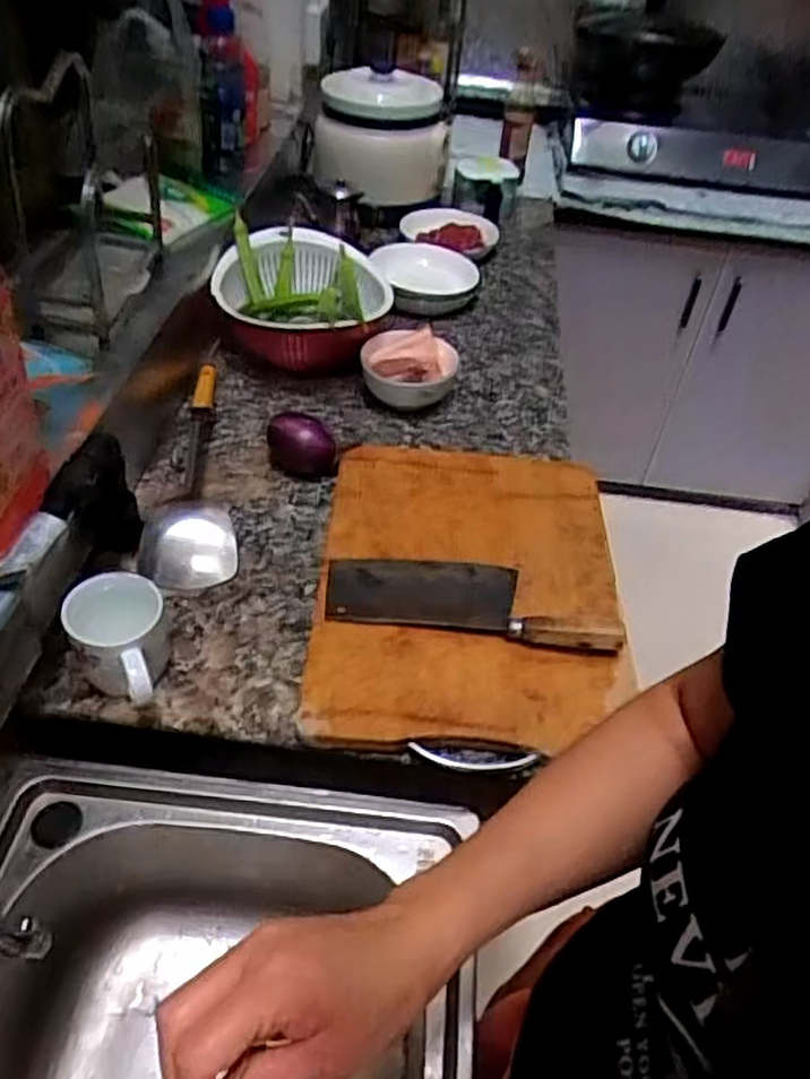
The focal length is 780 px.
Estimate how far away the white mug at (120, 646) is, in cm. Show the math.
Endpoints: (115, 571), (116, 698)
True size ≈ 10.7 cm
Size in the image = sqrt((116 - 115)^2 + (698 - 571)^2) = 127 px
Depth = focal length * true size / size in the image = 780 * 10.7 / 127 = 65.7 cm
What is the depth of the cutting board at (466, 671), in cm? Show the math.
Endpoints: (302, 673), (635, 673)
True size ≈ 33.8 cm
Size in the image = 635 - 302 = 333 px
Depth = focal length * true size / size in the image = 780 * 33.8 / 333 = 79.2 cm
